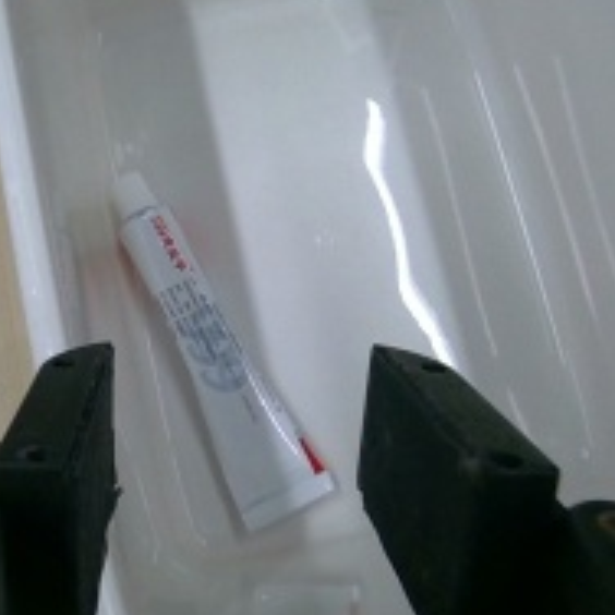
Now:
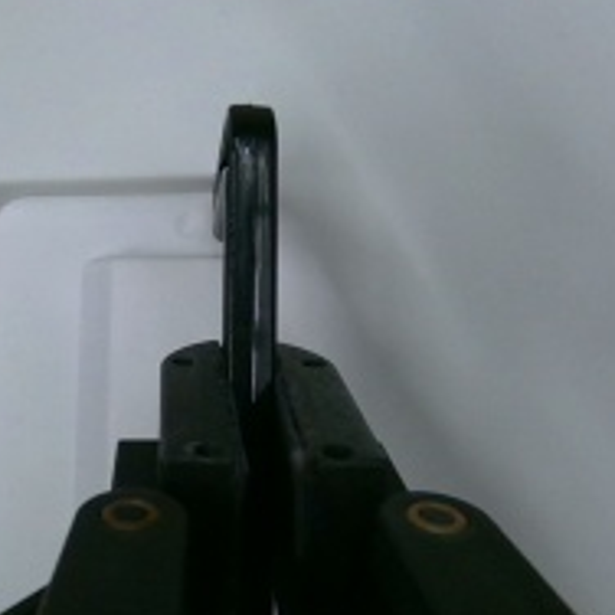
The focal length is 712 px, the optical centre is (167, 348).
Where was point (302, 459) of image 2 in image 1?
on the gripper
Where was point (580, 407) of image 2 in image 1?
out of view
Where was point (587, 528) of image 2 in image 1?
out of view
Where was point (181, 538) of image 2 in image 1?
on the gripper
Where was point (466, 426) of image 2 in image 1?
out of view
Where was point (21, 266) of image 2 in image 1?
out of view
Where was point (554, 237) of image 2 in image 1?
out of view
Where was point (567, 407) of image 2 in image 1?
out of view
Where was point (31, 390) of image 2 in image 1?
out of view
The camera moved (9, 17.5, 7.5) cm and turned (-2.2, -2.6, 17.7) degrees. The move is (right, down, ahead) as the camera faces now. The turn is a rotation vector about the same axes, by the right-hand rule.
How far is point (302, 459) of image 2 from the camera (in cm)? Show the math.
In image 1: it moves with the camera, so can't triangulate
Depth ≈ 7.7 cm
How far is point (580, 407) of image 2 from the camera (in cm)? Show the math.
In image 1: out of view, so can't triangulate
Depth ≈ 15.9 cm
